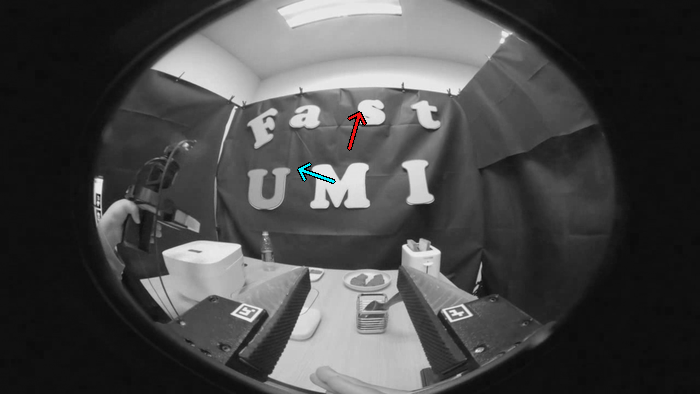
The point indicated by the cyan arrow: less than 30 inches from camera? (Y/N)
N
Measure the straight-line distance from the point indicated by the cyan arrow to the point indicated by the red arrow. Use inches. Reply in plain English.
About 24.3 inches apart.
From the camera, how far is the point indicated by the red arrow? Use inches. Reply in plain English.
43.9 inches from the camera.
